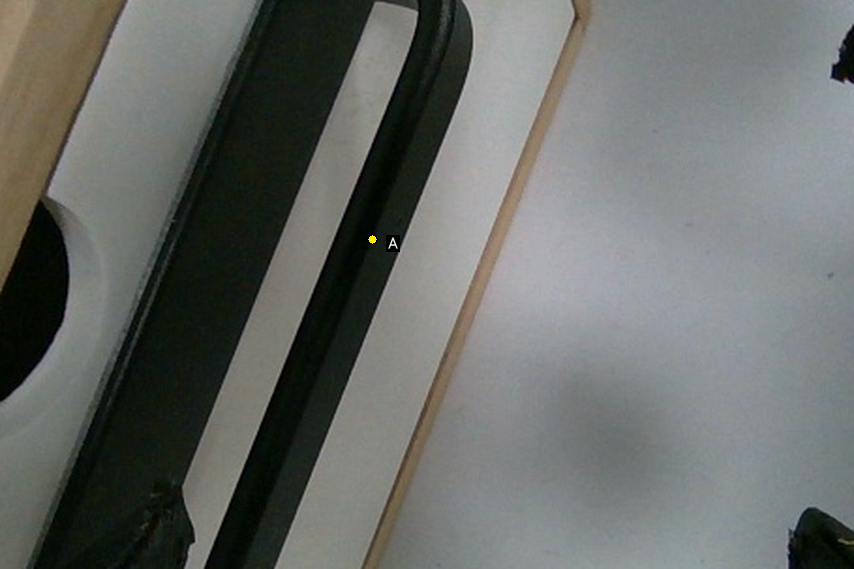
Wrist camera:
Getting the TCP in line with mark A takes 0.6 inches to the left and 0.8 inches up.
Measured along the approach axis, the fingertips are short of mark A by 1.7 inches.
